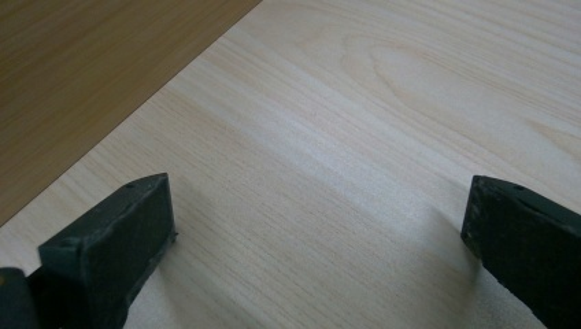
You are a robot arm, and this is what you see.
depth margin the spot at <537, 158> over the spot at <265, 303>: 2.1cm
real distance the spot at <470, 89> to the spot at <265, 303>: 11.6cm
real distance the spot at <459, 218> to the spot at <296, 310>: 6.1cm
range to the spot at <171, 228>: 8.8cm
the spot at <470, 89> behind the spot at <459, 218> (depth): 2.5cm
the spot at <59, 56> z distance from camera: 8.6cm
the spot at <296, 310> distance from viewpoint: 8.7cm
